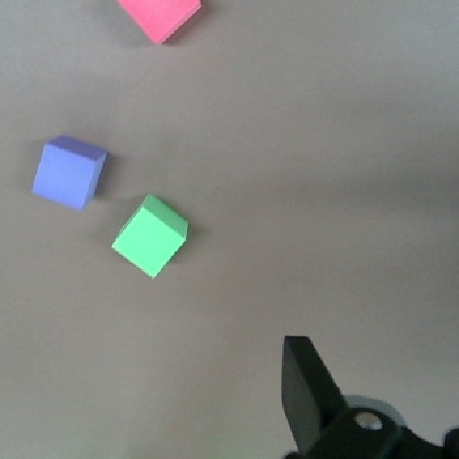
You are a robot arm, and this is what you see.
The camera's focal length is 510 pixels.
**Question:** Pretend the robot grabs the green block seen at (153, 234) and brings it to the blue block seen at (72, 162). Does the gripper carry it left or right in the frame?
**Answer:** Left

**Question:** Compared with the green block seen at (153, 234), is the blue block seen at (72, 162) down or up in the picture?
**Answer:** Up

